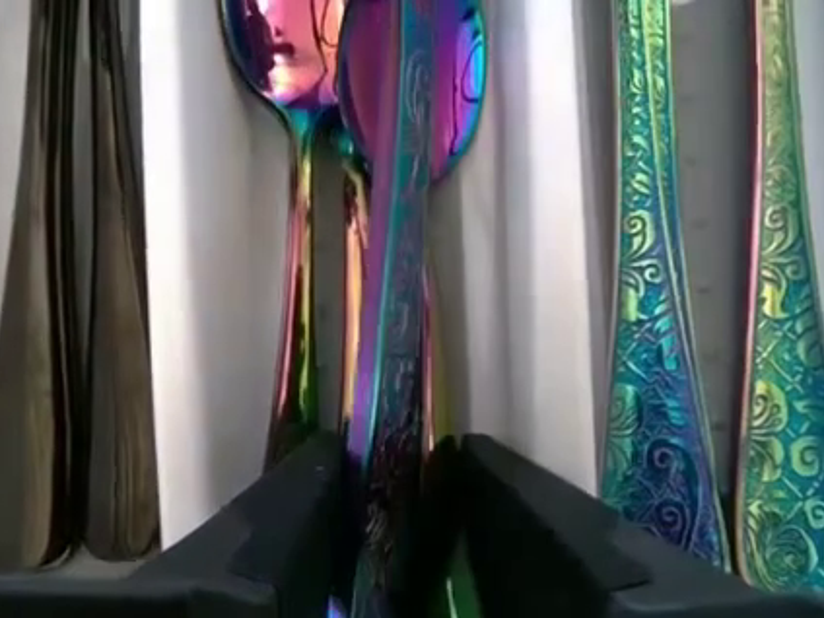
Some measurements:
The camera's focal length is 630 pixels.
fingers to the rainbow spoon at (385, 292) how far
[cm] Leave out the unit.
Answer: 3.3
